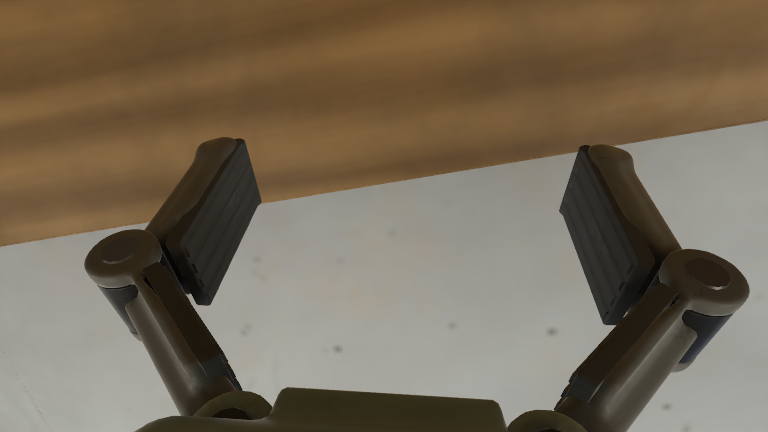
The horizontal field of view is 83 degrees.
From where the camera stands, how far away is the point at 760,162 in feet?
1.745

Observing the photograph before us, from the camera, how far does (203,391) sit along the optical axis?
0.260ft

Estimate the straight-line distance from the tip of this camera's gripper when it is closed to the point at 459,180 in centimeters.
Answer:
44.7

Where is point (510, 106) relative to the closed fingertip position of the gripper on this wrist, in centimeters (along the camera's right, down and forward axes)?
(6.9, -5.3, 12.8)

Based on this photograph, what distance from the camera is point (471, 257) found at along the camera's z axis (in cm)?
61.2

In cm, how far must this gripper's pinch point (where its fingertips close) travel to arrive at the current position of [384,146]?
14.7

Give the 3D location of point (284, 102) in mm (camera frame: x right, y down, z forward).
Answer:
(-62, -71, 274)

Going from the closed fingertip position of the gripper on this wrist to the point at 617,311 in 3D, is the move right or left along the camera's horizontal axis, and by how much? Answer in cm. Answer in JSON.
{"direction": "right", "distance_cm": 4.8}

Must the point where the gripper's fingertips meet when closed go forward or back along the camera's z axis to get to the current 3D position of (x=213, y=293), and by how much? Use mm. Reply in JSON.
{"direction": "back", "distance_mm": 21}

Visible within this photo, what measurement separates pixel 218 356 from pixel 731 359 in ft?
2.607

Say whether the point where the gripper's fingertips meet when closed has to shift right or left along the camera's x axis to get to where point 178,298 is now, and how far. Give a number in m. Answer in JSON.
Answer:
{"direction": "left", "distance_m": 0.048}

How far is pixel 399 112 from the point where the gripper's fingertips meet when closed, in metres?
0.144

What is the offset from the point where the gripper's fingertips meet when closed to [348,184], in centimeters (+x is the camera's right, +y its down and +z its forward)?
(-3.1, -0.8, 15.5)

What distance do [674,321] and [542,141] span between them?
0.204 m

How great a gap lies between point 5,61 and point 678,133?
1.377 ft

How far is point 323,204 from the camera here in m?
0.601

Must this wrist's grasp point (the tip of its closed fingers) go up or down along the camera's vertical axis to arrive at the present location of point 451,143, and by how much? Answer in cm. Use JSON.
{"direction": "up", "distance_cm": 3.2}

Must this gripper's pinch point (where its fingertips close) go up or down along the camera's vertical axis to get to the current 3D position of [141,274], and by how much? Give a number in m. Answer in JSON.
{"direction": "down", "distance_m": 0.026}

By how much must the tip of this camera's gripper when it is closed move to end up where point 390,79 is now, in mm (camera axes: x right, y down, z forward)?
(-3, -69, 128)

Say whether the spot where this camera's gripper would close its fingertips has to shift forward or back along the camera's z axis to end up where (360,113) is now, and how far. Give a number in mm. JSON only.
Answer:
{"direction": "forward", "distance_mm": 137}
